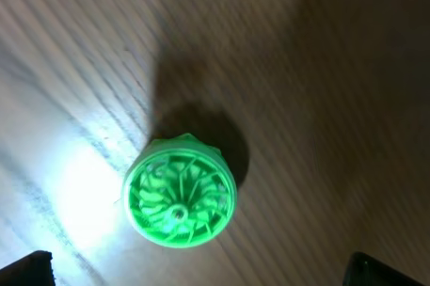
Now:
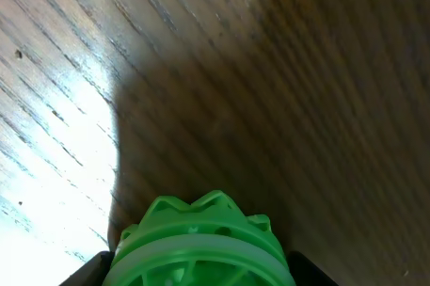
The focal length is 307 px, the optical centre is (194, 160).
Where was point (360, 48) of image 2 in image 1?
[299, 55]
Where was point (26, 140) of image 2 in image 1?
[117, 98]
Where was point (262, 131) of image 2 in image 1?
[249, 99]
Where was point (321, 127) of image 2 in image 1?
[281, 98]
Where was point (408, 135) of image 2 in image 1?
[329, 104]
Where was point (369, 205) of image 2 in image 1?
[311, 148]
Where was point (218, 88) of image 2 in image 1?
[226, 73]
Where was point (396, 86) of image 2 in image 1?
[319, 76]
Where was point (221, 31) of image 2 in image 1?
[229, 44]
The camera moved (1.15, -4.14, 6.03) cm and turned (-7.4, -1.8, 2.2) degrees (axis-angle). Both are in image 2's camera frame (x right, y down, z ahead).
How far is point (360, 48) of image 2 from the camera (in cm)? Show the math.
Match in image 1: (299, 55)
Lens distortion: small
Without the rotation = (299, 55) rotated by (7.4, 1.8, -2.2) degrees = (311, 2)
Disparity in x = 311 - 360 = -49 px
Pixels from centre = 311 - 194 = 117 px
Depth = (focal length · move right - pixels from centre · move ahead) / disparity = (307 · 1.15 - 117 · 6.03) / (-49) = (353.05 - 705.51) / (-49) = -352.46 / (-49) = 7.2 cm
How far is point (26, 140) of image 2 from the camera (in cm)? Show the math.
Match in image 1: (117, 98)
Lens distortion: small
Without the rotation = (117, 98) rotated by (7.4, 1.8, -2.2) degrees = (122, 59)
Disparity in x = 122 - 26 = 96 px
Pixels from centre = 122 - 194 = -72 px
Depth = (focal length · move right - pixels from centre · move ahead) / disparity = (307 · 1.15 - (-72) · 6.03) / 96 = (353.05 - (-434.16)) / 96 = 787.21 / 96 = 8.2 cm
